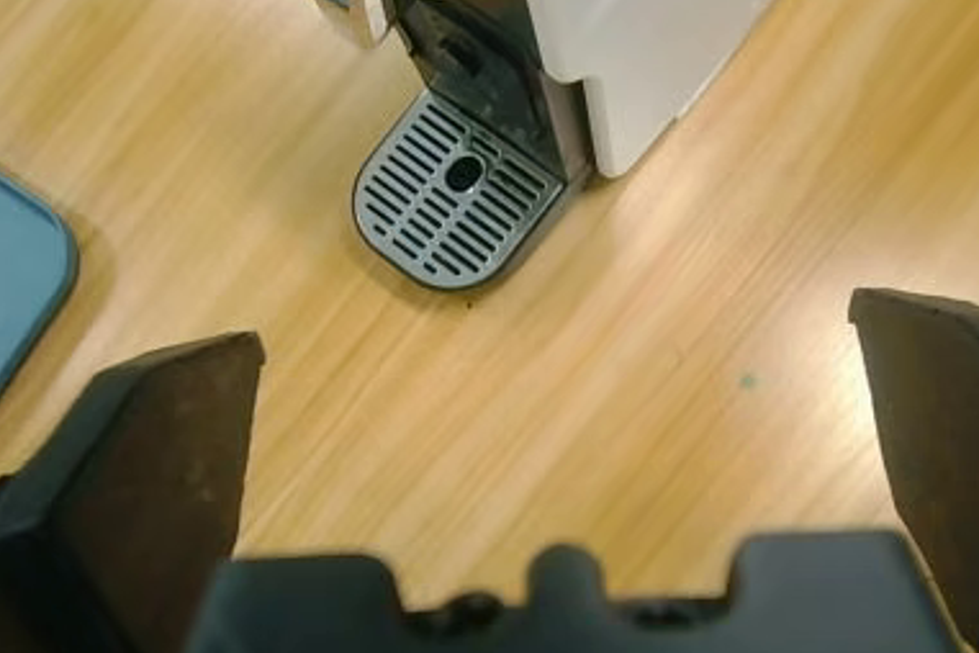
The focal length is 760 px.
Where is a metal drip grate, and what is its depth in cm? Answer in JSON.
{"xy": [450, 201], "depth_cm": 34.7}
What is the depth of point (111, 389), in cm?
9.0
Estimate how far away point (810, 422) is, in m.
0.336
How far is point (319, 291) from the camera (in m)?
0.373
